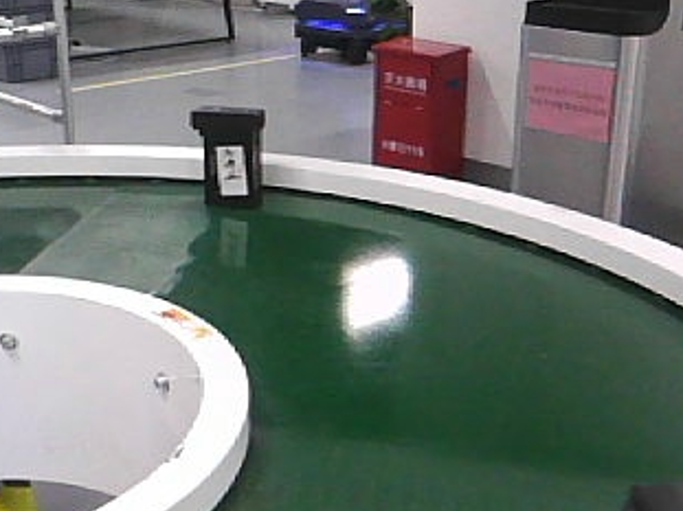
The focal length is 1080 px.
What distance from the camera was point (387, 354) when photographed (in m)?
1.043

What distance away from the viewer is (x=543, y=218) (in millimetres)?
1315

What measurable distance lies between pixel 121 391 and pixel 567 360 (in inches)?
16.99

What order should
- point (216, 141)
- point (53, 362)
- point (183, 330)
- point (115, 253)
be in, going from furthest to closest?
point (216, 141), point (115, 253), point (53, 362), point (183, 330)

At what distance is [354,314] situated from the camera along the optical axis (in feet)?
3.694

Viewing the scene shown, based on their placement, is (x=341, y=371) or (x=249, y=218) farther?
(x=249, y=218)

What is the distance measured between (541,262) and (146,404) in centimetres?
49.5

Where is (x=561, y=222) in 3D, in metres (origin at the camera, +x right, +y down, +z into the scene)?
(0.259, -0.038, 1.306)

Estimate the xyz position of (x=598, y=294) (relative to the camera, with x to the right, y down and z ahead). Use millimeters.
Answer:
(271, 43, 1171)

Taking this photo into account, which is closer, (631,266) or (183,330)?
(183,330)

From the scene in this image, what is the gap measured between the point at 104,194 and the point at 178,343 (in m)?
0.593

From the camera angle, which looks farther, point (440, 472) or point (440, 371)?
point (440, 371)

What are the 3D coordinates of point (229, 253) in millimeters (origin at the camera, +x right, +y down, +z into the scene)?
(-135, -2, 1298)

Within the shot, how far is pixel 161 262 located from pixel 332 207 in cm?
28.5

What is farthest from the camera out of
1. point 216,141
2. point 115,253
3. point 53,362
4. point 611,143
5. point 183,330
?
point 611,143

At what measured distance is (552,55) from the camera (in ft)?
10.492

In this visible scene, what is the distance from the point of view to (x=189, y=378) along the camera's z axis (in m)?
0.955

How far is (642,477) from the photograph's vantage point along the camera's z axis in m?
0.839

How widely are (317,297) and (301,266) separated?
9.2cm

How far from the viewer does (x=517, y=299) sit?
116.6cm

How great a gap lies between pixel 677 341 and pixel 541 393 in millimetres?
181

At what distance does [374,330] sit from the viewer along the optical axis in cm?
109.1

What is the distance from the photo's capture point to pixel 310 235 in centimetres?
135.4
